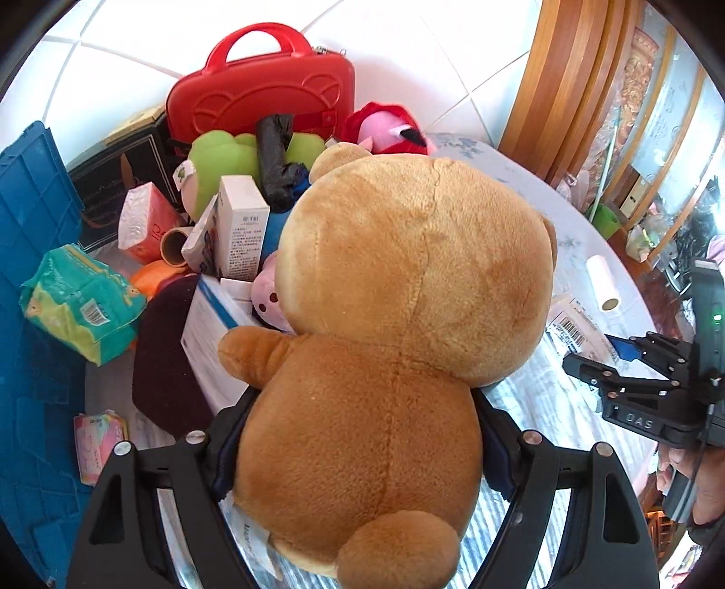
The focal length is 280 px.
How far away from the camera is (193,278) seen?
23.0 centimetres

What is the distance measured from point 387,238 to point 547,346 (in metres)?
0.346

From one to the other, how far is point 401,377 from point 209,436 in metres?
0.064

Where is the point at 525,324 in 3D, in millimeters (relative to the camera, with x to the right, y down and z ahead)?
(58, 6, 86)

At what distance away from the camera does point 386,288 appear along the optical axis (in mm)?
87

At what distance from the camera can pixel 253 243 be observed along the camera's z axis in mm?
246

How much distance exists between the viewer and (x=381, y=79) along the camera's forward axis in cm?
47.0

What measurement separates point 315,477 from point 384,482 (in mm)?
18

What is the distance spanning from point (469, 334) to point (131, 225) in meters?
0.347

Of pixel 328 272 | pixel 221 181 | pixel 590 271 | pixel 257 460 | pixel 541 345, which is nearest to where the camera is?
pixel 257 460

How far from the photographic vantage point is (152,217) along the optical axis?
0.792 ft

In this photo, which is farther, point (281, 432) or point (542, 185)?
point (542, 185)

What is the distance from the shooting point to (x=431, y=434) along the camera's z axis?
0.236ft

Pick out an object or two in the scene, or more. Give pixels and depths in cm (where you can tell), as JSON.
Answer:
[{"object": "big brown teddy bear", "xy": [399, 326], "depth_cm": 8.5}, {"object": "blue container", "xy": [29, 269]}, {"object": "red case", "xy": [263, 104], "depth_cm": 29.6}, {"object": "green packet", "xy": [77, 304]}]

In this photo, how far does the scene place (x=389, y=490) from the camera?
61 millimetres

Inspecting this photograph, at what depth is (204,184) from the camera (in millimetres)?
256

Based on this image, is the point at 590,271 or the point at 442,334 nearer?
the point at 442,334

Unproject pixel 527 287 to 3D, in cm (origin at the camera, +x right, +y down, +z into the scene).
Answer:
(5.7, -0.7, 8.3)
